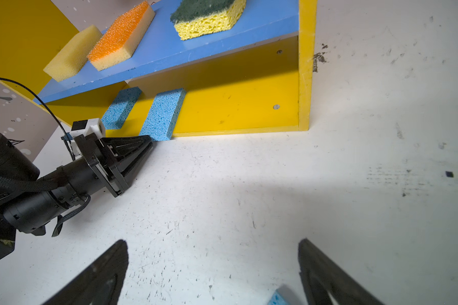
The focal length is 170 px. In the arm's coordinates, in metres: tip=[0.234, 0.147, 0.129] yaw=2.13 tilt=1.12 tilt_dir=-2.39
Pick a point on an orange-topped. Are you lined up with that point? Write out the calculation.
Orange-topped: at (114, 49)
Going straight down, the gripper lands at: (255, 265)
Gap right in the picture ≈ -0.125 m
Gap up in the picture ≈ 0.222 m
Picture right, in the arm's axes = (cos(yaw), sin(yaw)) = (cos(2.13), sin(2.13)) = (-0.531, 0.848)
Picture up, in the arm's axes = (-sin(yaw), cos(yaw)) = (-0.848, -0.531)
Move = gap right × picture right + gap up × picture up = -0.125 × (-0.531, 0.848) + 0.222 × (-0.848, -0.531) = (-0.122, -0.224) m
New position = tip + move = (0.234, 0.147) + (-0.122, -0.224) = (0.112, -0.077) m
Distance to move = √((-0.122)² + (-0.224)²) = 0.255 m
Lined up (within 0.02 m)? 0.255 ≥ 0.02, so no
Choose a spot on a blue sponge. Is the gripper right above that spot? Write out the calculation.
Blue sponge: at (160, 122)
Going straight down, the gripper lands at: (255, 265)
Gap right in the picture ≈ -0.151 m
Gap up in the picture ≈ 0.227 m
Picture right, in the arm's axes = (cos(yaw), sin(yaw)) = (cos(2.13), sin(2.13)) = (-0.531, 0.848)
Picture up, in the arm's axes = (-sin(yaw), cos(yaw)) = (-0.848, -0.531)
Move = gap right × picture right + gap up × picture up = -0.151 × (-0.531, 0.848) + 0.227 × (-0.848, -0.531) = (-0.112, -0.249) m
New position = tip + move = (0.234, 0.147) + (-0.112, -0.249) = (0.122, -0.102) m
Distance to move = √((-0.112)² + (-0.249)²) = 0.273 m
Lined up (within 0.02 m)? 0.273 ≥ 0.02, so no
